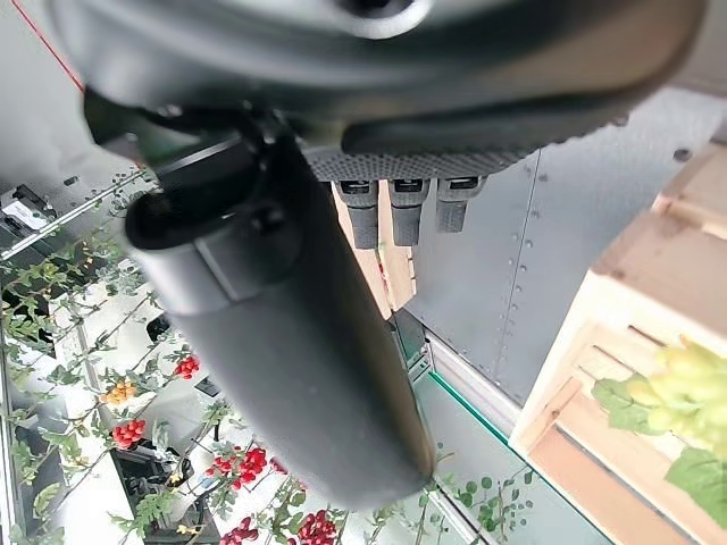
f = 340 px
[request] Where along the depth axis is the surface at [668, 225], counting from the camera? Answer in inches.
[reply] 7.3 in.
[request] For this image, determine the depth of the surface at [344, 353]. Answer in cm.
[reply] 6.4 cm.
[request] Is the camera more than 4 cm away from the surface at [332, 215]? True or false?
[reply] True.
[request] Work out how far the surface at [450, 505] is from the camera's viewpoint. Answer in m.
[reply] 0.799 m.
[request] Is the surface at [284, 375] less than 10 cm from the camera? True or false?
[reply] True.
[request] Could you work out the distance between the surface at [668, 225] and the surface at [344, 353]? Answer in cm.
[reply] 21.8 cm.
